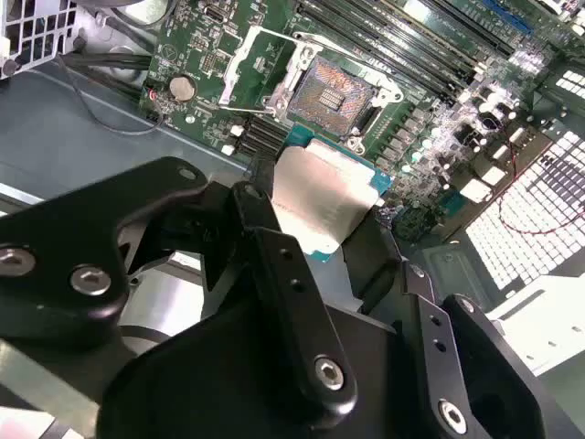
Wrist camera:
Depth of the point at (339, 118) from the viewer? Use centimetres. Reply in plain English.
Roughly 30.9 centimetres from the viewpoint.
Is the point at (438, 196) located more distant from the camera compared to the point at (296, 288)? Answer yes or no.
yes
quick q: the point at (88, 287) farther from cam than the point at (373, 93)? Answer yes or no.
no
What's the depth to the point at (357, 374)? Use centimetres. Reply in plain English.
About 7.4 centimetres from the camera.
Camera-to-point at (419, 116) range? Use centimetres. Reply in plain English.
Approximately 30.3 centimetres.
